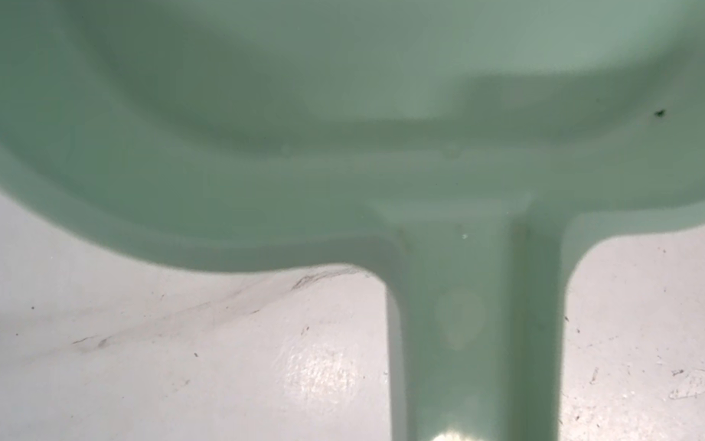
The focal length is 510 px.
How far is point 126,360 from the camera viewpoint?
259mm

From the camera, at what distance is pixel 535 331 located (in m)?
0.080

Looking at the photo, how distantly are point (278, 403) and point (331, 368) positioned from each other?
3.1 centimetres

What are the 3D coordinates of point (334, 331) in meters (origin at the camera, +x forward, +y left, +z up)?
(0.242, 0.008, -0.049)

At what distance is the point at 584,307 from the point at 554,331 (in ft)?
0.542

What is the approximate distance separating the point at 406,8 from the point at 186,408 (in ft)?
0.724

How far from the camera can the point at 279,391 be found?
0.250 metres

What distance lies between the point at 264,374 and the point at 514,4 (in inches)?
7.84

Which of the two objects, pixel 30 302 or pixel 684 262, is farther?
pixel 30 302

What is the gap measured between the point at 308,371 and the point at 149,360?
0.076 m

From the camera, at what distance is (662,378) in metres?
0.222

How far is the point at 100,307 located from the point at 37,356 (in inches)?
1.63

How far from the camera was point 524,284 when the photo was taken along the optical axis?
81 mm

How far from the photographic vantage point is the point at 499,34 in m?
0.099

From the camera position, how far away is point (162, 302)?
25.2 cm

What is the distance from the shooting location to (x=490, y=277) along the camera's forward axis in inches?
3.18

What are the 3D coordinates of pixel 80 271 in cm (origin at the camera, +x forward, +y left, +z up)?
(25.6, 12.4, -2.3)

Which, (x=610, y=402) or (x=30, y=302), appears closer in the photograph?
(x=610, y=402)

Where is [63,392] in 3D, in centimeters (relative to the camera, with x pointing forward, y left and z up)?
(26.6, 13.9, -8.0)

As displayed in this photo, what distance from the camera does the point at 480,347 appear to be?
8.2cm
